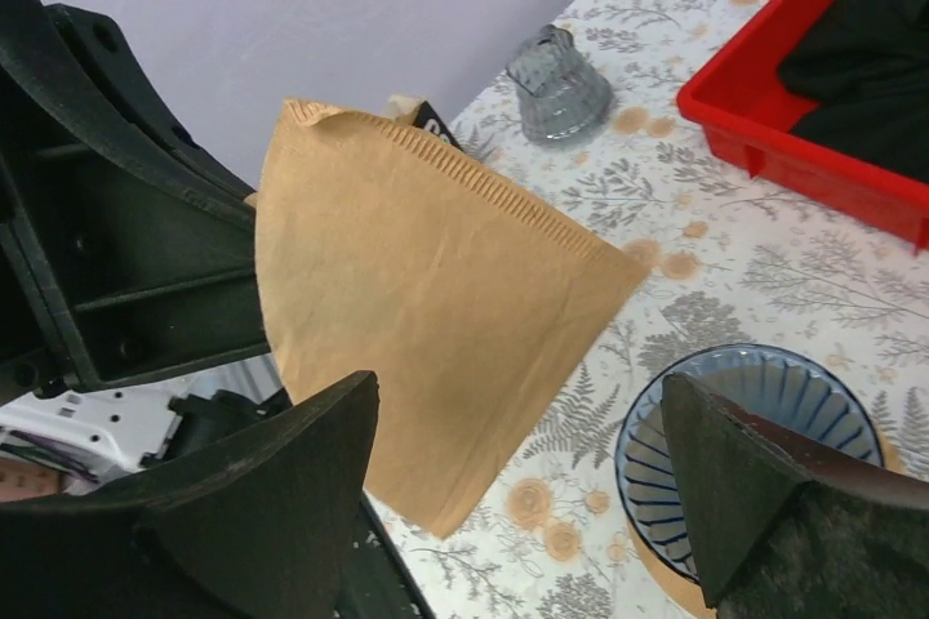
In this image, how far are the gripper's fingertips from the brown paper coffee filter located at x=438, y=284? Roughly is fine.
37 millimeters
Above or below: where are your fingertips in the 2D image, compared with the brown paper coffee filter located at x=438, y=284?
below
